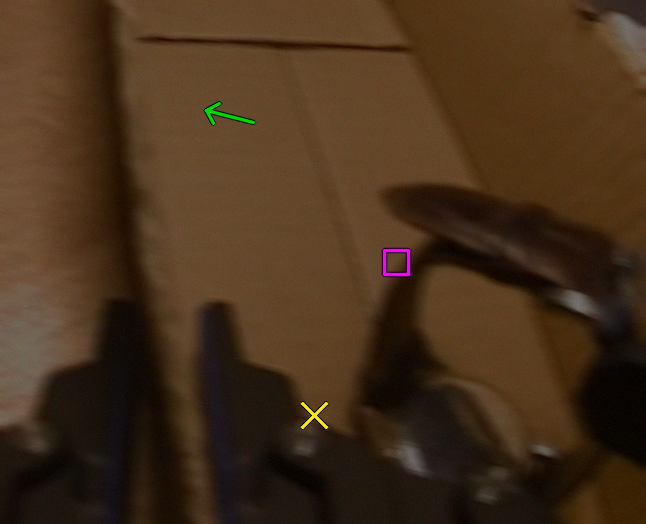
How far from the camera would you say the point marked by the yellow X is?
Close to 13.7 centimeters.
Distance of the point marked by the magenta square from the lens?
Depth: 16.9 centimeters.
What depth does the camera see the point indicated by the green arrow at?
17.3 centimeters from the camera.
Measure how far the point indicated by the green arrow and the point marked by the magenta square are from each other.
It's about 7.1 centimeters.
